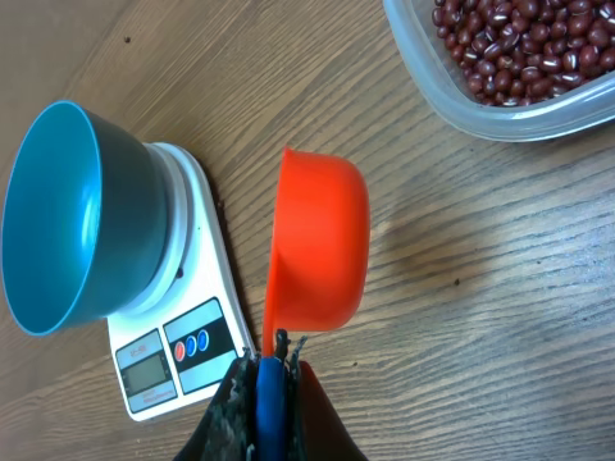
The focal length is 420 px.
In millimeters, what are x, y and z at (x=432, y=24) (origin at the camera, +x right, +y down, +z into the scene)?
(56, -93, 189)

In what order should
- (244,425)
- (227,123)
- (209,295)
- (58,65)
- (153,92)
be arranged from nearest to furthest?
(244,425), (209,295), (227,123), (153,92), (58,65)

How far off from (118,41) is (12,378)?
46.7cm

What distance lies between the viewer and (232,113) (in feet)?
1.103

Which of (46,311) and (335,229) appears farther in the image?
(46,311)

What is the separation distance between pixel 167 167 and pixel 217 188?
0.044 meters

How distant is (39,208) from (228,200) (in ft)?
0.566

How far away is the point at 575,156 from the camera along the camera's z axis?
0.195 metres

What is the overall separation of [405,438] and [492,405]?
0.051 m

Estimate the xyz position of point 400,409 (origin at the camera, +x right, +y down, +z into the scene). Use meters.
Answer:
(0.050, 0.097, 0.229)

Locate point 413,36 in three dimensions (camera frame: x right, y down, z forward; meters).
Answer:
(0.042, -0.078, 0.169)

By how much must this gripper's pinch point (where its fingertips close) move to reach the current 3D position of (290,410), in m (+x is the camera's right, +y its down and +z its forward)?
(0.003, -0.003, -0.022)

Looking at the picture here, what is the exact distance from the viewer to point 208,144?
0.349 metres

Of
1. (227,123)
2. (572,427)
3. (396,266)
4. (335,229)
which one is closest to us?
(335,229)

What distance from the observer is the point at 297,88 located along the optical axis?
29.8 cm

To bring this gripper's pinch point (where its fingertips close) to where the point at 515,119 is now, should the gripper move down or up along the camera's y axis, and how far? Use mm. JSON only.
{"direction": "up", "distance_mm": 71}

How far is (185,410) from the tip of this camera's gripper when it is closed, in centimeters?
27.6

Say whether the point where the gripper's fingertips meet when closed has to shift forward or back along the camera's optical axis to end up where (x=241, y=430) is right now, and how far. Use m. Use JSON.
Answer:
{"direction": "back", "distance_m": 0.033}

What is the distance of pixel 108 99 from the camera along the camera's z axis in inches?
18.35

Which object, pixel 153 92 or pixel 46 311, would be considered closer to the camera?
pixel 46 311

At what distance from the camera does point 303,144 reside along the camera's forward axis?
0.290 meters

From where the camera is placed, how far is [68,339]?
45.8cm

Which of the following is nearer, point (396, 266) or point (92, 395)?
point (396, 266)

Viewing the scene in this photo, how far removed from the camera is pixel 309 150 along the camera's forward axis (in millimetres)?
285

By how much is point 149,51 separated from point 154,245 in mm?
249

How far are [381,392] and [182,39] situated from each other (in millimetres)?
355

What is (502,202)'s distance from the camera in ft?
0.692
